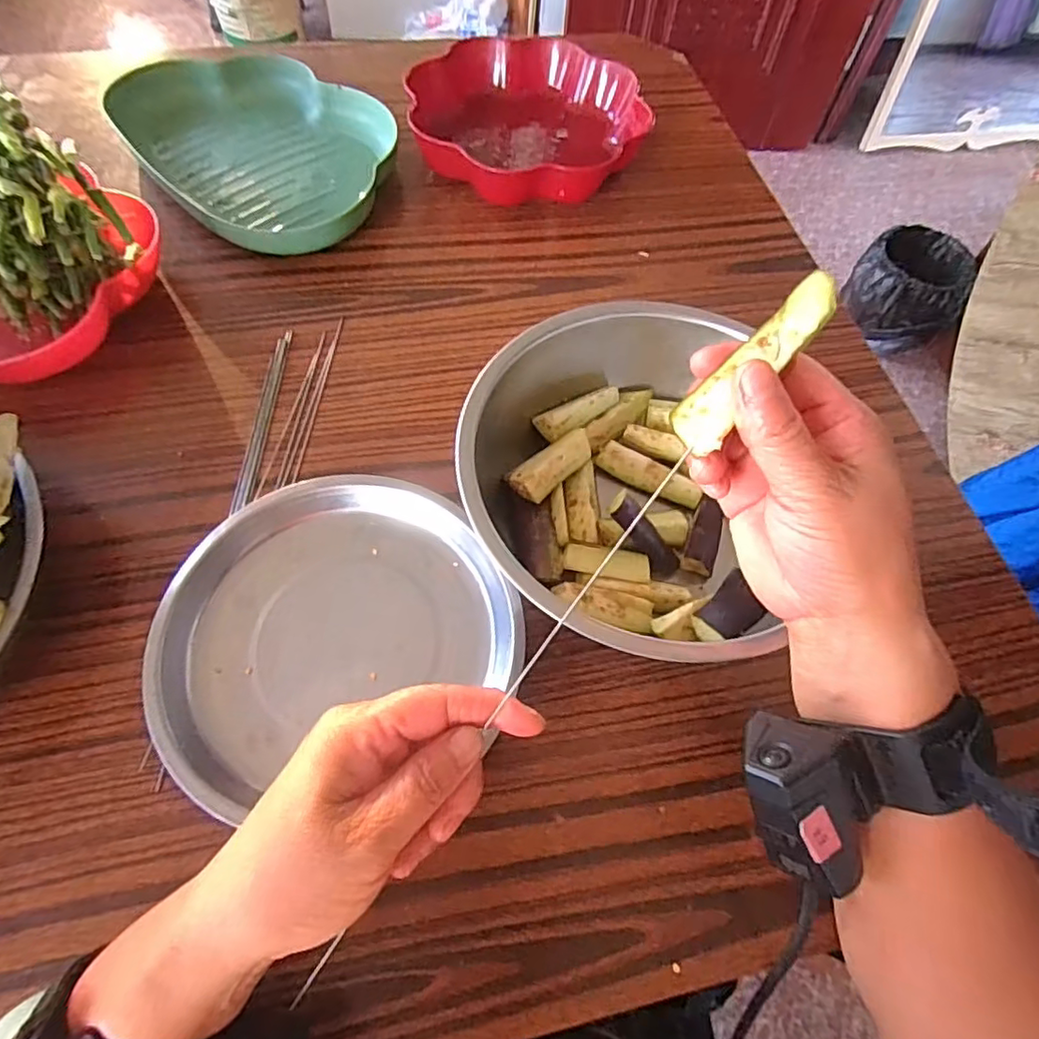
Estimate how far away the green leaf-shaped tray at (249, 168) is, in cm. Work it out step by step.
Opposite edges: (110, 84), (373, 207)
True span ≈ 24.9 cm
Span in the image = √((373 - 110)² + (207 - 84)²) = 290 px
Focal length ≈ 600 px
Distance = focal length · true span / span in the image = 600 · 24.9 / 290 = 51.5 cm
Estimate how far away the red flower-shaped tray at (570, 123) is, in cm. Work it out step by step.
Opposite edges: (407, 121), (654, 121)
True span ≈ 22.2 cm
Span in the image = 654 - 407 = 247 px
Distance = focal length · true span / span in the image = 600 · 22.2 / 247 = 53.9 cm
